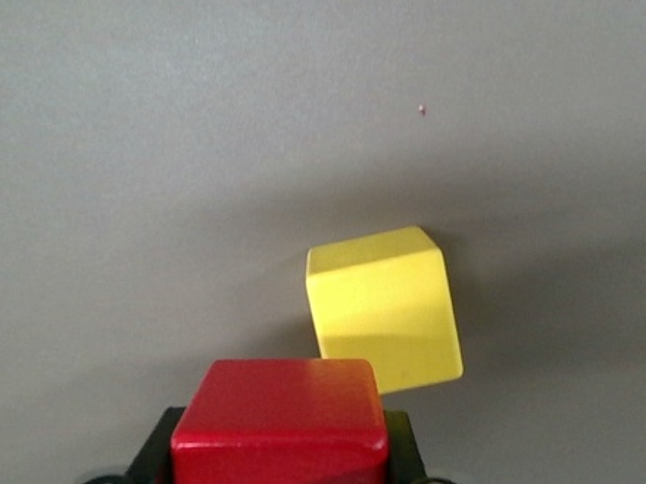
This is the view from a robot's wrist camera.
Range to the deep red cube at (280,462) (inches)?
Maybe 5.2 in.

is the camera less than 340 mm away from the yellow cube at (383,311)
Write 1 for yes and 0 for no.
1

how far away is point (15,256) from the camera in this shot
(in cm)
Roughly 24.6 cm from the viewpoint.

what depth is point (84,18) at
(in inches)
Around 8.9 in.

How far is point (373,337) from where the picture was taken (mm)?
Estimated at 206 mm.

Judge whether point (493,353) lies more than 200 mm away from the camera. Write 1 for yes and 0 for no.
1

